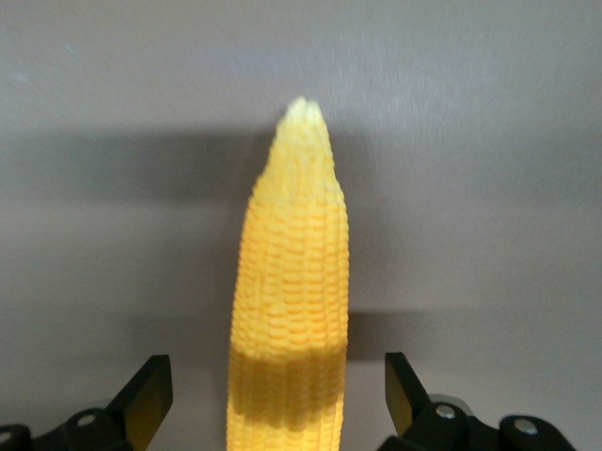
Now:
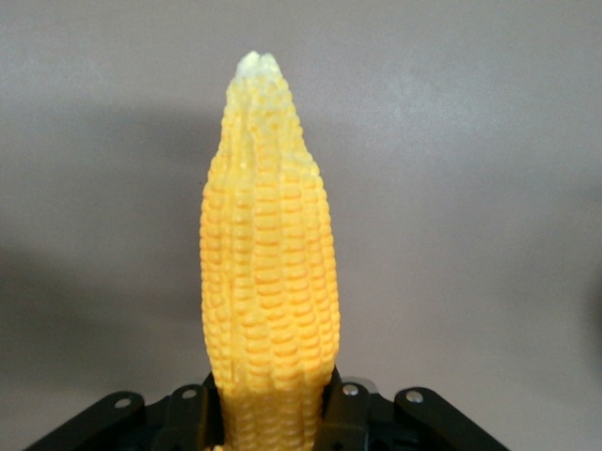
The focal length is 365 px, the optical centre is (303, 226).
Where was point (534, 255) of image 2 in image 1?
[534, 182]
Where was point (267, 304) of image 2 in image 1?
moved
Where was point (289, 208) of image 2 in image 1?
moved
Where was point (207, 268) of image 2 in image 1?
moved
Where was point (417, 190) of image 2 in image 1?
[252, 61]
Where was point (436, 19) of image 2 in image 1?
out of view
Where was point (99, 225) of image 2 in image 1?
out of view
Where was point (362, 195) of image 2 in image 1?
[140, 89]
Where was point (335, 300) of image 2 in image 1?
moved
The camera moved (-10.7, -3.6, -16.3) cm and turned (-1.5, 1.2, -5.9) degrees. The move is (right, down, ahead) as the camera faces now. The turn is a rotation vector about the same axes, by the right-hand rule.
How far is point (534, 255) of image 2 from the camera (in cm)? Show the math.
Same point in image 1: (534, 182)
Lens distortion: small
With the camera's turn undone = (534, 182) rotated by (1.5, -1.2, 5.9) degrees = (528, 196)
Disparity in y = 196 - 255 = -59 px
Pixels from centre = 196 - 226 = -30 px
Depth = (focal length × move down - pixels from centre × move ahead) / disparity = (365 × (-3.6) - (-30) × (-16.3)) / (-59) = (-1314 - 489) / (-59) = -1803 / (-59) = 30.6 cm
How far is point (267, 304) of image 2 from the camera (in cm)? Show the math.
Same point in image 1: it moved, so can't triangulate
Estimated depth ≈ 11.0 cm
